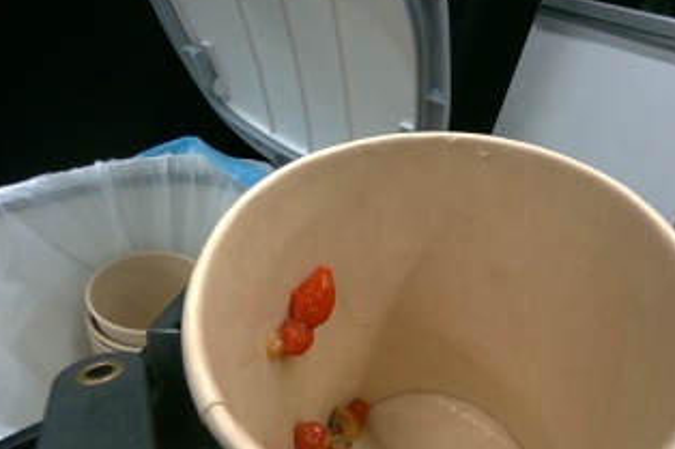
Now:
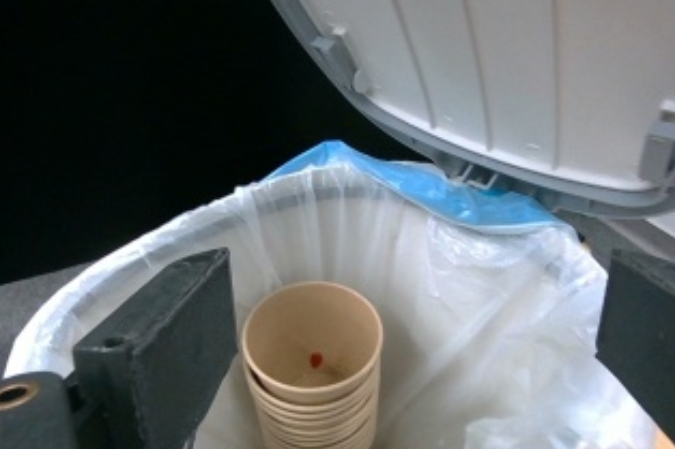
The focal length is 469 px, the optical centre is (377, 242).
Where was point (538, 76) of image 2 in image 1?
[332, 102]
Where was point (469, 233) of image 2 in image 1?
hidden
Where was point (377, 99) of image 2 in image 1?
[231, 104]
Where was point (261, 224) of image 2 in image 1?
[116, 195]
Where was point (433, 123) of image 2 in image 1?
[272, 129]
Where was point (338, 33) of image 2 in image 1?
[205, 44]
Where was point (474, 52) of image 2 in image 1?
[293, 79]
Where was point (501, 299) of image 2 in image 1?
hidden
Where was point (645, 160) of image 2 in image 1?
hidden
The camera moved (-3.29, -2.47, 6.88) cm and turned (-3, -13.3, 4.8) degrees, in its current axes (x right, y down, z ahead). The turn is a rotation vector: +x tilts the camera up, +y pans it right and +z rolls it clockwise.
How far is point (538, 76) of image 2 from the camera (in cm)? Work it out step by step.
Same point in image 1: (332, 102)
Lens distortion: small
Without the rotation = (332, 102) rotated by (3, 13.3, -4.8) degrees = (429, 74)
Disparity in x = 429 - 538 = -109 px
Pixels from centre = 429 - 377 = 52 px
Depth = (focal length · move right - pixels from centre · move ahead) / disparity = (469 · (-3.29) - 52 · 6.88) / (-109) = (-1543.01 - 357.76) / (-109) = -1900.77 / (-109) = 17.4 cm
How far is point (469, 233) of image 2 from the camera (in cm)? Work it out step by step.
Same point in image 1: hidden, so can't triangulate
Estimated depth ≈ 23.2 cm
